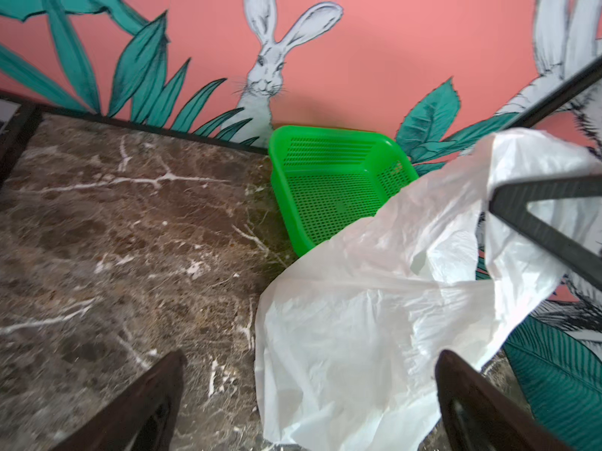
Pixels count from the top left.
[request] Estimate the distance from the camera to the surface at <4, 435>.
[A] 25.6 cm [B] 13.6 cm
[reply] [A]
[request] Estimate the distance from the camera to the surface at <598, 85>.
[A] 29.0 cm [B] 54.9 cm
[reply] [B]
[request] Estimate the distance from the camera to the surface at <192, 294>.
[A] 38.0 cm [B] 25.1 cm
[reply] [A]
[request] Estimate the distance from the camera to the surface at <528, 103>.
[A] 63.1 cm [B] 123.4 cm [C] 472.6 cm [D] 241.5 cm
[reply] [A]
